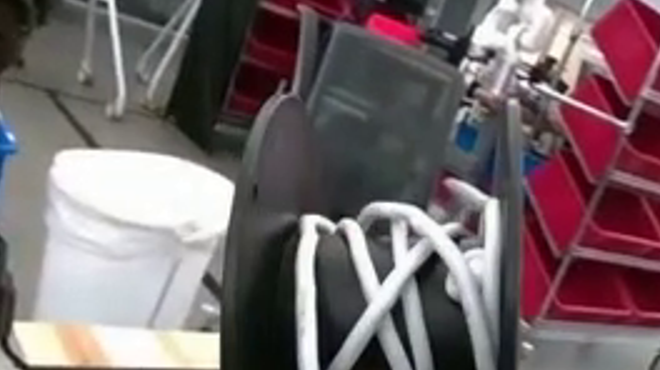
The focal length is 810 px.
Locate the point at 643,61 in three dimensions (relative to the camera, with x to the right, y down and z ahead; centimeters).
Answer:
(117.2, -46.2, 298.3)

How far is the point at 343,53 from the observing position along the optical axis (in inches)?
99.96

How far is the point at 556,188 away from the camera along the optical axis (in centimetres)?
326.4

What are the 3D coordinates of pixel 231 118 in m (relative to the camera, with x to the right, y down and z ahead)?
(-0.531, -0.354, 4.690)

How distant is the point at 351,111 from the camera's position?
8.368 feet

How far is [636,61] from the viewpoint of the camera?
3021 mm

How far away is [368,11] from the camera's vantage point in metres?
4.677

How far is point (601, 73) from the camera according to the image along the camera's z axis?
3.212m

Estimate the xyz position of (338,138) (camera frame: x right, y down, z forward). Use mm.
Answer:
(35, -136, 2535)

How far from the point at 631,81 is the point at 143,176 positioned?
194.2cm

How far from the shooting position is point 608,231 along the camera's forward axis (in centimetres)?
319.6

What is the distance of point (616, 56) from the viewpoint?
312.0 cm

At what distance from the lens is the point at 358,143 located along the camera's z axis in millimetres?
2554
